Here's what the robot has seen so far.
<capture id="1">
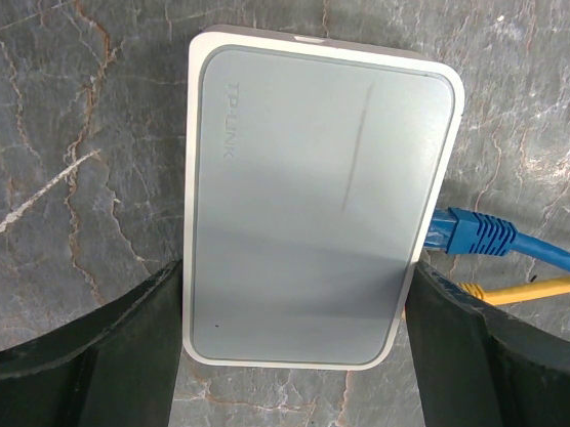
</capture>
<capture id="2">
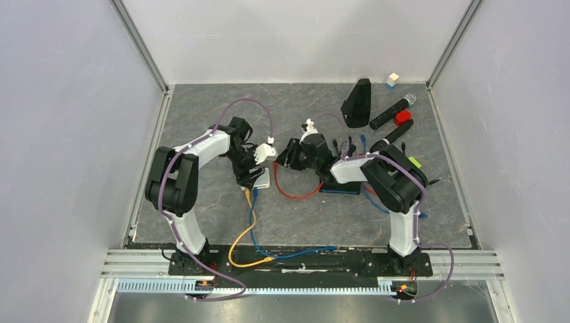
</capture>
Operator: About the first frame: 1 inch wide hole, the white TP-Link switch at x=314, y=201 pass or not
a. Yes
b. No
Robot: b
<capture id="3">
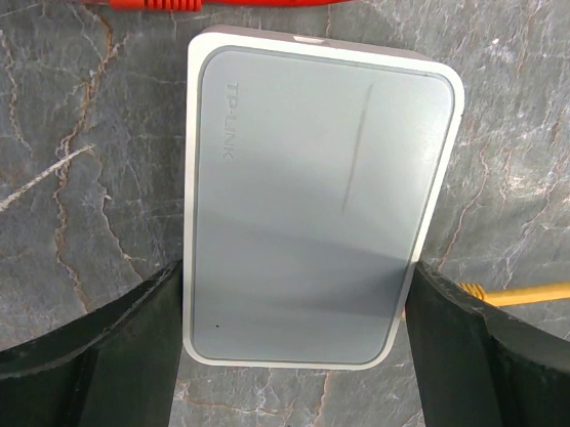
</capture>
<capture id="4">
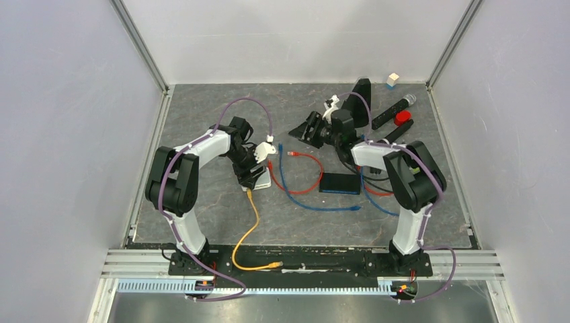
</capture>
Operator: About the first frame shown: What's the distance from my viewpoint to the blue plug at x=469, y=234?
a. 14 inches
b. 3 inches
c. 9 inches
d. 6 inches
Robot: d
